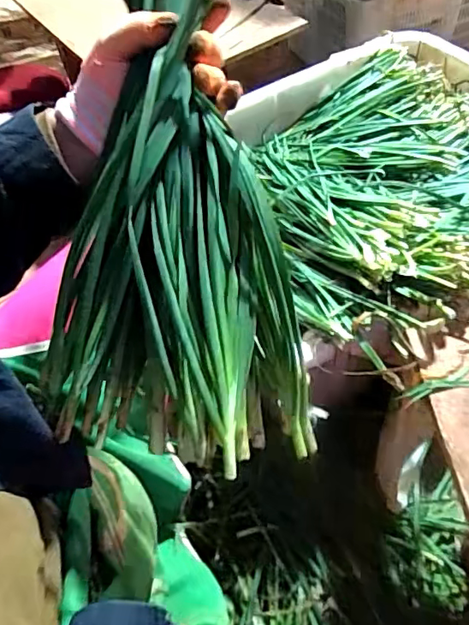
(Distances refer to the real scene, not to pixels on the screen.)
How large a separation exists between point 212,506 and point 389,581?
0.829ft

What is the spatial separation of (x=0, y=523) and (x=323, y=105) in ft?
2.88

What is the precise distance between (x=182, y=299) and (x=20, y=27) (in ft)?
5.41

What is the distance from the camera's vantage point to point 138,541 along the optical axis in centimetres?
49.3

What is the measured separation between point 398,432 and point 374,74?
0.67 metres

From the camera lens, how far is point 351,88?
95.8 centimetres

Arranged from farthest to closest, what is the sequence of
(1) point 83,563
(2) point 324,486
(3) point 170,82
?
(2) point 324,486
(1) point 83,563
(3) point 170,82

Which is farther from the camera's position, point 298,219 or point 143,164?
point 298,219

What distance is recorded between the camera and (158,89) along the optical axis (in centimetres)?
31.0

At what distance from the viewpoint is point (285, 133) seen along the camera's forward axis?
0.95m

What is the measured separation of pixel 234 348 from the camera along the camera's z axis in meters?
0.34

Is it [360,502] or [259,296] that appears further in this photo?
[360,502]

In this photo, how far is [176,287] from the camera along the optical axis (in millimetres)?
335

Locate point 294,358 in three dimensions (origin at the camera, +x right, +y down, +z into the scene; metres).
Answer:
(0.040, 0.027, 0.348)

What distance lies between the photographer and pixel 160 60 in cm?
30.9

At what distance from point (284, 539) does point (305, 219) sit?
42.5cm

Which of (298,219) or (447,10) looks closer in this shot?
(298,219)

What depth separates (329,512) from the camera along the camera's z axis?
2.548 ft

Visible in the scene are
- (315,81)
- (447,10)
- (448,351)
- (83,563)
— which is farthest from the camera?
(447,10)

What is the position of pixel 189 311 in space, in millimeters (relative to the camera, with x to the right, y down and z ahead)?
(-29, -4, 340)

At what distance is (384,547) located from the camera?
0.74 meters

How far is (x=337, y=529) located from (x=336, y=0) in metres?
1.21

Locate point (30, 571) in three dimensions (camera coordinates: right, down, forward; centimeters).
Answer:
(-11.9, 14.6, 33.6)
